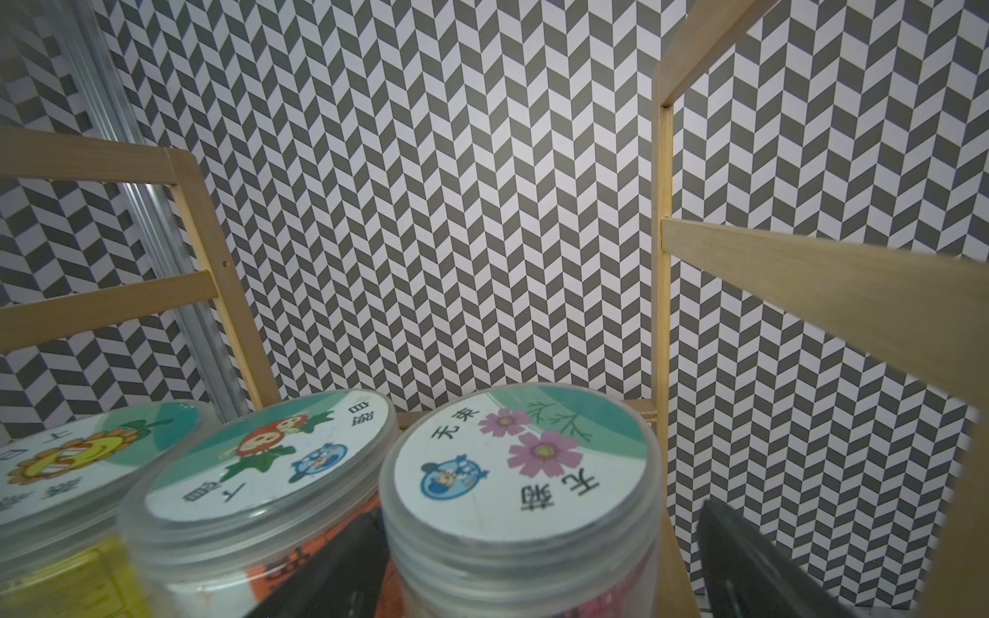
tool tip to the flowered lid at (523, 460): 1.7 cm.
